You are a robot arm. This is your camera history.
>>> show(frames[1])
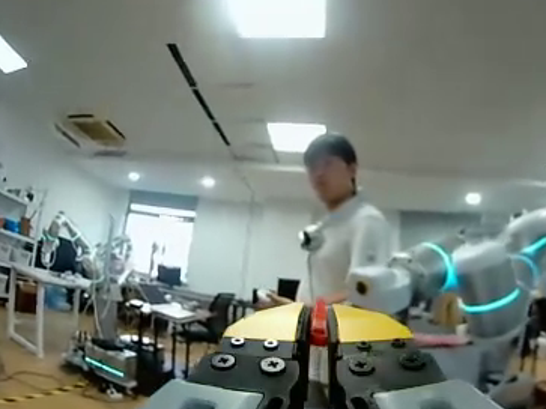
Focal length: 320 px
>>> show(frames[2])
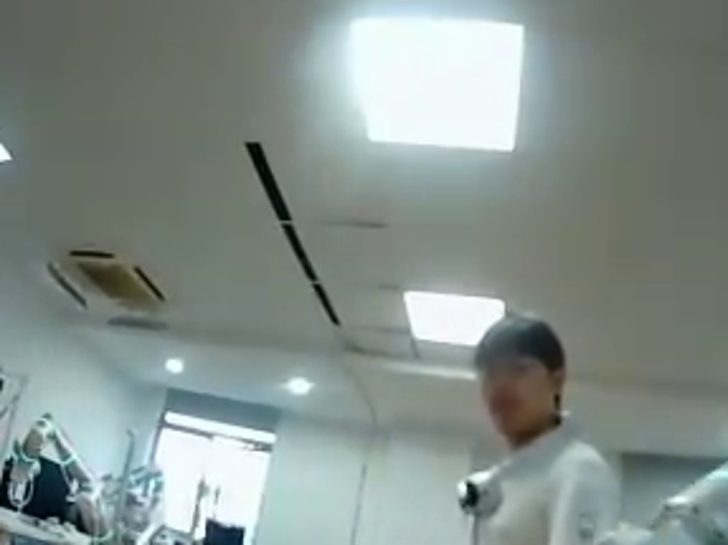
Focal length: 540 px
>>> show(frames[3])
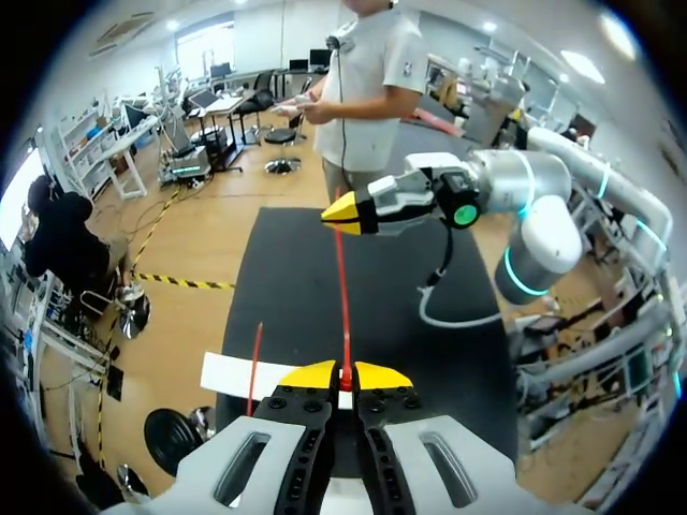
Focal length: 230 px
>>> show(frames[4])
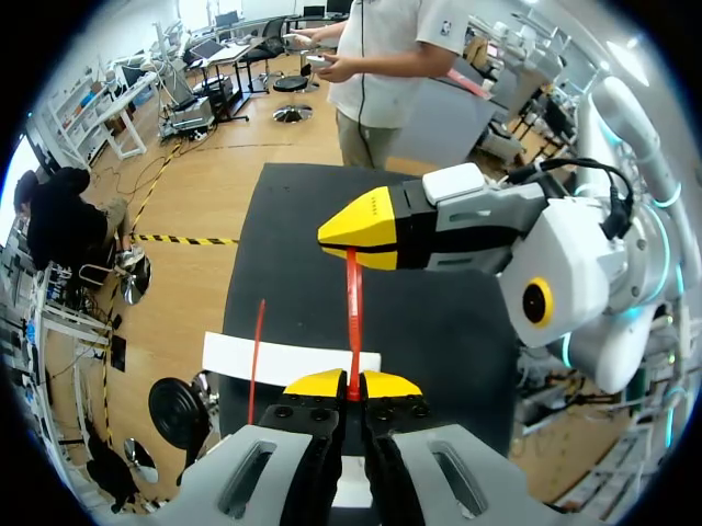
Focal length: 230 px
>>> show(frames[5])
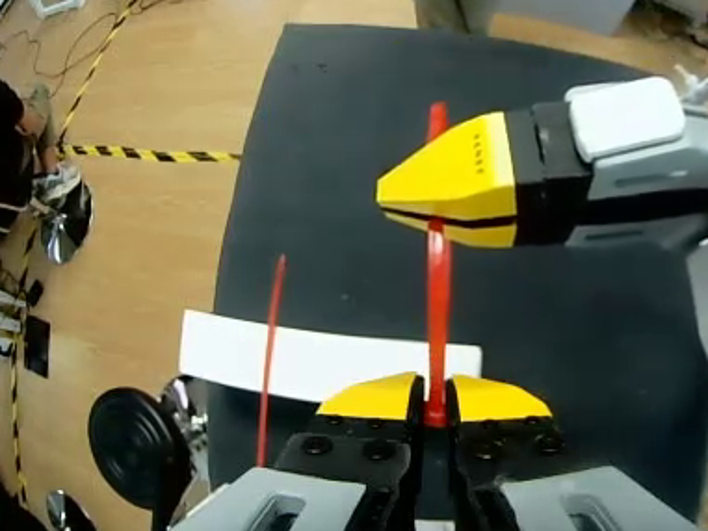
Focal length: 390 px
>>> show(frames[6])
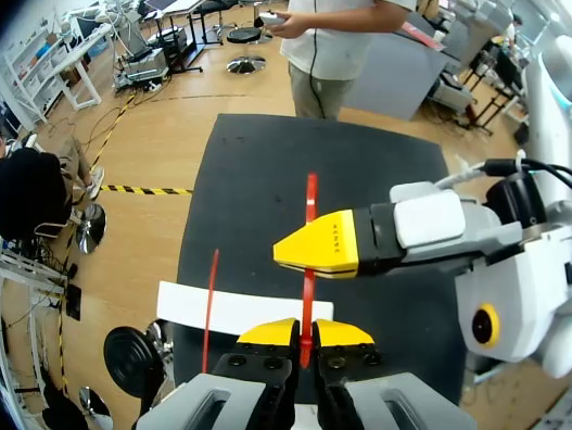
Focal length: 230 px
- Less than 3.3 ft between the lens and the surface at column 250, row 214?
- yes
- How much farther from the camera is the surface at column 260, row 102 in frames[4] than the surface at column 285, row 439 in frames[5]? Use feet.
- 4.7 ft
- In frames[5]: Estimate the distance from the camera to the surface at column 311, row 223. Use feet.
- 1.6 ft
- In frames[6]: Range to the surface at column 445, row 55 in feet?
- 3.2 ft
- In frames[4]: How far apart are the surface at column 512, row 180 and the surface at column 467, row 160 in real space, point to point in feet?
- 7.2 ft
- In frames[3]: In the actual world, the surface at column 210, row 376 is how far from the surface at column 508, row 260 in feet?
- 1.6 ft
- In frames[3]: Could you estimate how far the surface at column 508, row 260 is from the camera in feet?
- 0.9 ft
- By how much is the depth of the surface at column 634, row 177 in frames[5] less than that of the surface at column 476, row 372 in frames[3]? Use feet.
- 1.1 ft
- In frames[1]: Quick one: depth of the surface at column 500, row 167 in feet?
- 10.8 ft
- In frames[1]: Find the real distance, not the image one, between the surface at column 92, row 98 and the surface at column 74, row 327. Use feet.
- 9.0 ft
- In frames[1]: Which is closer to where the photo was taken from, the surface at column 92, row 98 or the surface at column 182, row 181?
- the surface at column 92, row 98
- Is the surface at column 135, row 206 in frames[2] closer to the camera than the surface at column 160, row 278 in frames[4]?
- no
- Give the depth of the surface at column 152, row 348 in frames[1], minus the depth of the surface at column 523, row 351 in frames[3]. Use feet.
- 4.7 ft
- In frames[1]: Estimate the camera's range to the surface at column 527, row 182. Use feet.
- 11.5 ft
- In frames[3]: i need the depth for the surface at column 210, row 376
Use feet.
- 0.9 ft
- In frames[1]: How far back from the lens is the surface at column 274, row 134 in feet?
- 10.7 ft
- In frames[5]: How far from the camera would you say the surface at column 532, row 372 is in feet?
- 1.4 ft
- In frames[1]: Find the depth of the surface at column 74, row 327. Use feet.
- 10.7 ft
